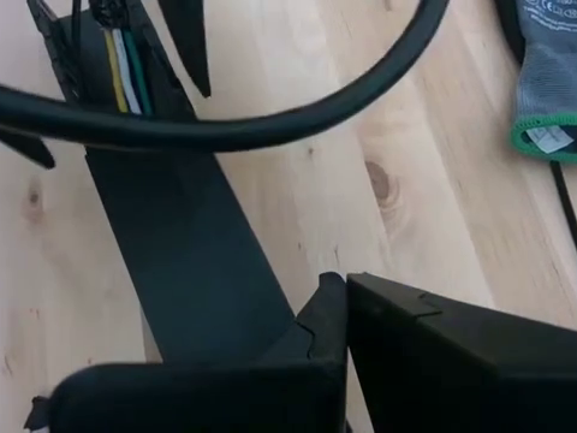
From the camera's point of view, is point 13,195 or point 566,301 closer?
point 566,301

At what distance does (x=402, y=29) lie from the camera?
249mm

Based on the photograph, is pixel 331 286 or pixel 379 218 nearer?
pixel 331 286

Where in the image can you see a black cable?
(283, 129)

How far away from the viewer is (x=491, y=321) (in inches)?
2.32

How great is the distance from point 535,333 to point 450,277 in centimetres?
15.6

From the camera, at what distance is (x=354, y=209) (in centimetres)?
21.1

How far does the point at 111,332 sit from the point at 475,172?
211 mm

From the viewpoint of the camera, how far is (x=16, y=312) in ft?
0.651

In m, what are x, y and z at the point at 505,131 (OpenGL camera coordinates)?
(0.129, 0.050, -0.224)

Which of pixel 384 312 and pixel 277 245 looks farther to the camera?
pixel 277 245

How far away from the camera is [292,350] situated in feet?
0.206

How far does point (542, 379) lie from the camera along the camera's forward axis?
0.035 meters

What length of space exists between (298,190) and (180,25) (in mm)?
97

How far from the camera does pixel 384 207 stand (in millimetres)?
211

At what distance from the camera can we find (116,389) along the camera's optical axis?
1.44 inches

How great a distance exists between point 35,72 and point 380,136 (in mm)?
211

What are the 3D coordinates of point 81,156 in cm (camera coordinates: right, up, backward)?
(-11.6, 3.3, -22.4)
